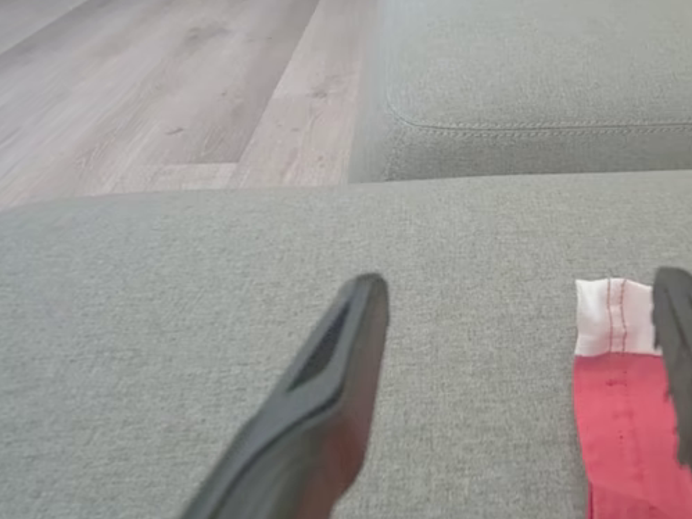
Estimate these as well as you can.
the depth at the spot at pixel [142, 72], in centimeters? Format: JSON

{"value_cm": 171.5}

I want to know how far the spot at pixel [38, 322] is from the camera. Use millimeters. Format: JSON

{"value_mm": 316}

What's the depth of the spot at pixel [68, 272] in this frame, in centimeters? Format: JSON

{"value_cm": 34.7}

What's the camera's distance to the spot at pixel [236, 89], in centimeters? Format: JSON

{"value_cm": 158.5}

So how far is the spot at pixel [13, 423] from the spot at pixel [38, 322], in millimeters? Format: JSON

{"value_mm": 61}

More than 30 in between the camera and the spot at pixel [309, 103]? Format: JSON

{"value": true}

